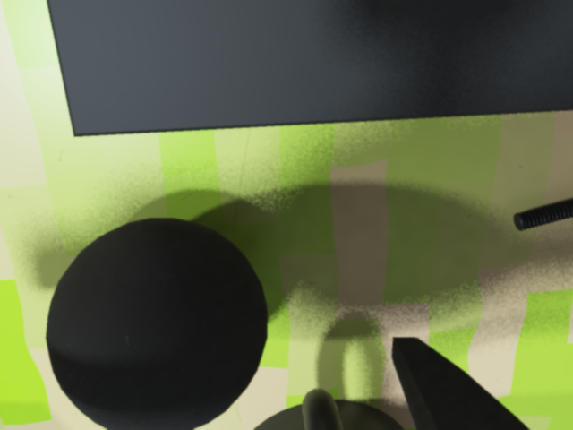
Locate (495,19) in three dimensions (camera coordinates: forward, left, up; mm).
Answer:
(93, -39, 37)

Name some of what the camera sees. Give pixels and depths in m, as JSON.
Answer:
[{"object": "ball", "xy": [157, 326], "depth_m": 0.107}]

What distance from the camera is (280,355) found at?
0.176m

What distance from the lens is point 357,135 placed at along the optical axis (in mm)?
148

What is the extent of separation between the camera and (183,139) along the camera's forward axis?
145mm

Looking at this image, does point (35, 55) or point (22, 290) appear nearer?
point (35, 55)

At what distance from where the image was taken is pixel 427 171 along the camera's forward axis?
154 mm

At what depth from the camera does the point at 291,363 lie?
7.00 inches

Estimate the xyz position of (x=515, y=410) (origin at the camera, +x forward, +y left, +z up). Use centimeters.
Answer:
(19.4, -8.9, -7.6)

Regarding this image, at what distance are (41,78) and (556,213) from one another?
0.156 meters

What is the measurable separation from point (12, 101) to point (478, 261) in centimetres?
15.0

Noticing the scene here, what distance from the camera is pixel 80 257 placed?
0.400ft

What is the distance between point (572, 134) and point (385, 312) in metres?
0.081

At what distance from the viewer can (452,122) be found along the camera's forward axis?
0.489 feet

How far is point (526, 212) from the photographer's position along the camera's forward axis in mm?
157

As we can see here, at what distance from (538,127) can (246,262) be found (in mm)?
97

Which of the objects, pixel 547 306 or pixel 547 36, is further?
pixel 547 306

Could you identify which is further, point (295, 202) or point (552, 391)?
point (552, 391)
